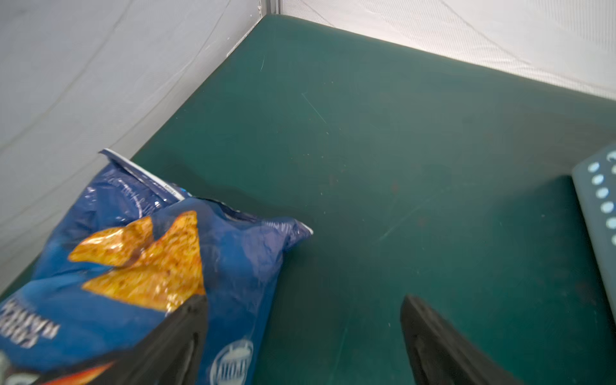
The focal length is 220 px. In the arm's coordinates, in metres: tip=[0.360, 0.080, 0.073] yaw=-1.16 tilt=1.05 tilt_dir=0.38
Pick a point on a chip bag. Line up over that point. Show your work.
Chip bag: pixel (149, 267)
Spot straight below the gripper: (298, 318)
Gap right in the picture ≈ -0.077 m
Gap up in the picture ≈ 0.017 m
Picture right, in the arm's axes = (cos(yaw), sin(yaw)) = (cos(-1.16), sin(-1.16)) = (0.399, -0.917)
Picture up, in the arm's axes = (-sin(yaw), cos(yaw)) = (0.917, 0.399)
Move = gap right × picture right + gap up × picture up = -0.077 × (0.399, -0.917) + 0.017 × (0.917, 0.399) = (-0.015, 0.077) m
New position = tip + move = (0.360, 0.080) + (-0.015, 0.077) = (0.345, 0.157) m
Distance to move = √((-0.015)² + 0.077²) = 0.078 m
Lined up already (within 0.02 m)? 0.078 ≥ 0.02, so no
